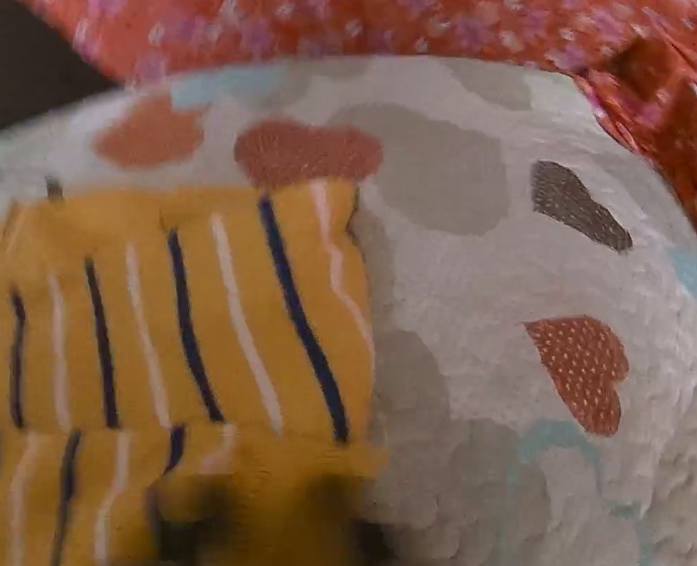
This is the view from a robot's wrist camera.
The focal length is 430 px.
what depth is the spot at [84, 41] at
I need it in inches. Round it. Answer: About 11in.
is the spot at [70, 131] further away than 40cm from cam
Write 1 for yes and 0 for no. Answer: 0
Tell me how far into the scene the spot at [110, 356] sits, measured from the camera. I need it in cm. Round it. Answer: About 15cm.
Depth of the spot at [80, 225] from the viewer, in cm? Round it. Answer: About 19cm.
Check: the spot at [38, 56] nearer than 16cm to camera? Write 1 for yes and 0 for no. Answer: 0
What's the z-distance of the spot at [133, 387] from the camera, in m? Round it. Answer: About 0.14m.
